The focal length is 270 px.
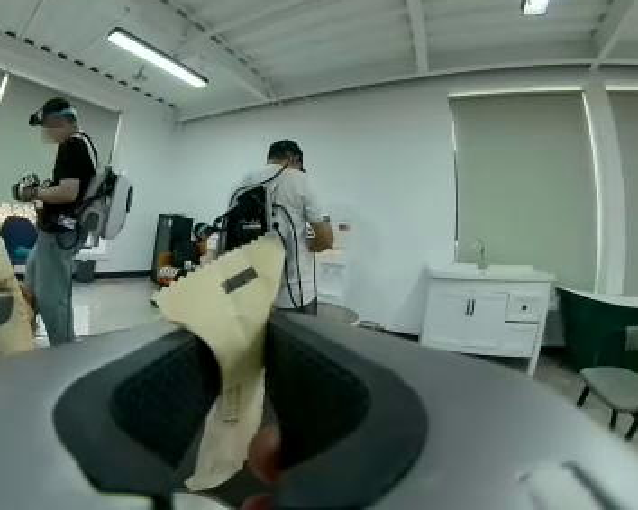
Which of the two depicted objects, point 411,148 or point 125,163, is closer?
point 411,148

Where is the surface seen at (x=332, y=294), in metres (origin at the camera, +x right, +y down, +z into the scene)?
(0.133, 0.385, 2.767)

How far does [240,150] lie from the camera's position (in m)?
3.364

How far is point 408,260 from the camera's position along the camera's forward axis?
111.55 inches

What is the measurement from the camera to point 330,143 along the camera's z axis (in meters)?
2.976

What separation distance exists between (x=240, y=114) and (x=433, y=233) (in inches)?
112.90

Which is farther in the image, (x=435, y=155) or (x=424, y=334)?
(x=435, y=155)

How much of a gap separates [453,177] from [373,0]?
1.786 metres

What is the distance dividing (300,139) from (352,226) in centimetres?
121.2

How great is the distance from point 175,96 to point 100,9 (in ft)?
6.479

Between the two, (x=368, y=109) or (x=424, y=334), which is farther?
(x=368, y=109)

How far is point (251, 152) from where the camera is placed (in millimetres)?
3318

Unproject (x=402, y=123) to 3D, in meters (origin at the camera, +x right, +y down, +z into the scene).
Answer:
(0.954, -1.336, 2.716)

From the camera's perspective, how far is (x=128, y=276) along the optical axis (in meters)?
3.506

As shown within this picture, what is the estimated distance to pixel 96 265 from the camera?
3.046 m

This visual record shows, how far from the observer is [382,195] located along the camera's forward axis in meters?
2.855

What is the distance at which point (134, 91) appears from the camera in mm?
2780
